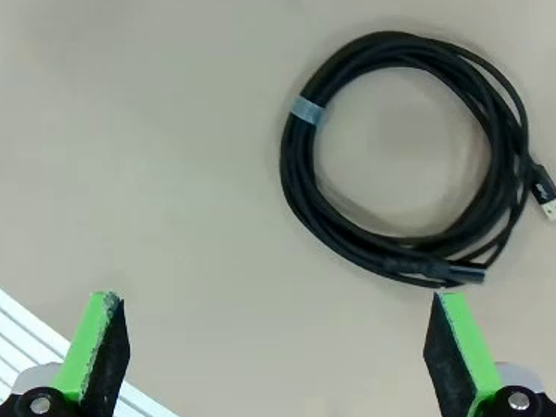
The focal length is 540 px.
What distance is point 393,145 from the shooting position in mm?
305

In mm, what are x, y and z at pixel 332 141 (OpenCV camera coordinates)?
(32, -39, 309)

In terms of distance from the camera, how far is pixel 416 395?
33.6 cm

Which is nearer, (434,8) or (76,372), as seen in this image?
(76,372)

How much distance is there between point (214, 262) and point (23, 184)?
5.65 inches

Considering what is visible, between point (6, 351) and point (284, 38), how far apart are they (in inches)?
19.09

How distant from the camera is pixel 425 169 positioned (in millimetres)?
306

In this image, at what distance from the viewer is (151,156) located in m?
0.325

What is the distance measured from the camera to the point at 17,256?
0.355 meters

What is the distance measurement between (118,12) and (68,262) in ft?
0.556

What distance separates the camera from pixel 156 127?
321mm

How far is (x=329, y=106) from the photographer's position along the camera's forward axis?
1.001ft

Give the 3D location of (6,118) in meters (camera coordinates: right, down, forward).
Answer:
(-0.185, -0.059, 0.334)

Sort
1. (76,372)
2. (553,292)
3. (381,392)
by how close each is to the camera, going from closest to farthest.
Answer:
(76,372) → (553,292) → (381,392)

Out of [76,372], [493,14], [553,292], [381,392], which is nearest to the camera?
[76,372]

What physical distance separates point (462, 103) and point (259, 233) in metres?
0.143

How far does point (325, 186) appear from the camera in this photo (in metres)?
0.315

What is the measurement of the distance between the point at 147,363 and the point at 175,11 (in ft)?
0.767

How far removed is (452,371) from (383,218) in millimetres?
193

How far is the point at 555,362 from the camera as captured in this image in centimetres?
32.0

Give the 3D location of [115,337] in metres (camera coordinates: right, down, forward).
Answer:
(-0.042, 0.034, 0.136)

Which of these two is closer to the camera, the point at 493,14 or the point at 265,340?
the point at 493,14

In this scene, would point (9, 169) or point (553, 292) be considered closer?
point (553, 292)
